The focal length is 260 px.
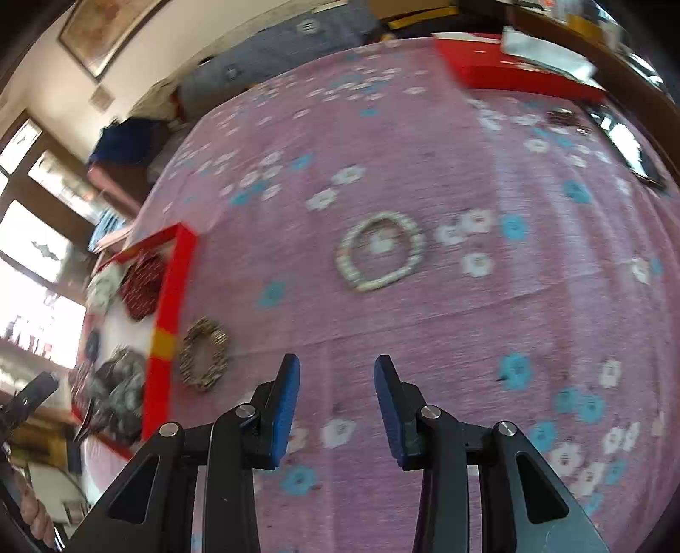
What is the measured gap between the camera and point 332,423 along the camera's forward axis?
0.145 metres

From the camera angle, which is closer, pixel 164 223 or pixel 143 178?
pixel 164 223

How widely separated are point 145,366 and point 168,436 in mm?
169

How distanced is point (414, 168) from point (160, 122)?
2.015m

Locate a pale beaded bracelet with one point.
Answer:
(381, 251)

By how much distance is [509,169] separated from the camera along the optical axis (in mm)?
165

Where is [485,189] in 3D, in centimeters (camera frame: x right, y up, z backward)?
(11.5, 8.0, -16.7)

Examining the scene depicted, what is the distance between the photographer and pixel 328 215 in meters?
0.208

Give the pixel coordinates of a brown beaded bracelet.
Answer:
(203,354)

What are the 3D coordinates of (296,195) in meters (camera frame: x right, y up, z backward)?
(-0.037, 0.093, -0.233)

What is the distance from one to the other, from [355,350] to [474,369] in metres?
0.074

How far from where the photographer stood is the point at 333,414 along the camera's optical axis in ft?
0.482

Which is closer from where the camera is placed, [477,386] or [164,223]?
[477,386]

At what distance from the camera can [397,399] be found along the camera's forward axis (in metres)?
0.083

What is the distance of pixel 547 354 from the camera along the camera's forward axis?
0.113m

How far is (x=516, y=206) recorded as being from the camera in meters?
0.152

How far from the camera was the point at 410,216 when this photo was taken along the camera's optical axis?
182 millimetres

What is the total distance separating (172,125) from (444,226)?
6.953 feet
